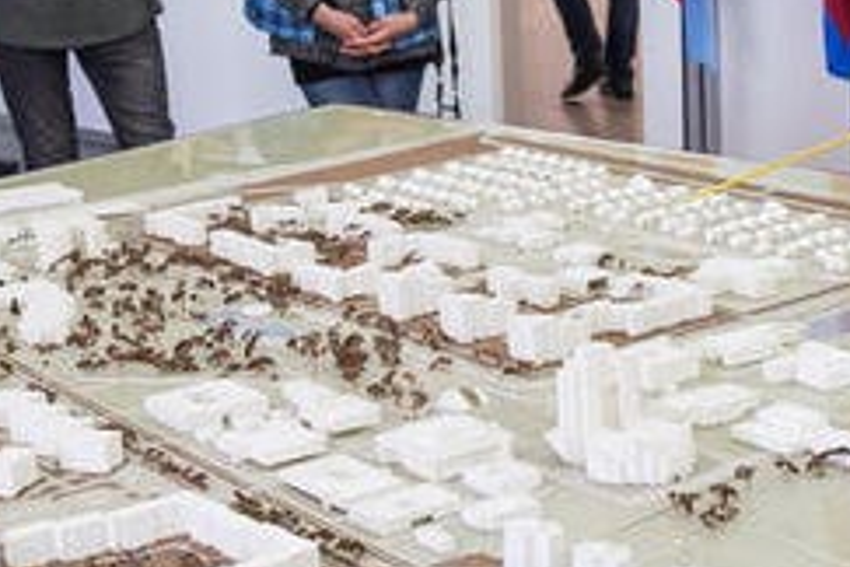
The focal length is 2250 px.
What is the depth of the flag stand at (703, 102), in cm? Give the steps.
Endpoints: (701, 64), (700, 154)
Physical size ≈ 30.0 cm
Size in the image = sqrt((701 - 700)^2 + (154 - 64)^2) = 90 px
Distance = focal length * physical size / size in the image = 2250 * 30.0 / 90 = 750.0 cm
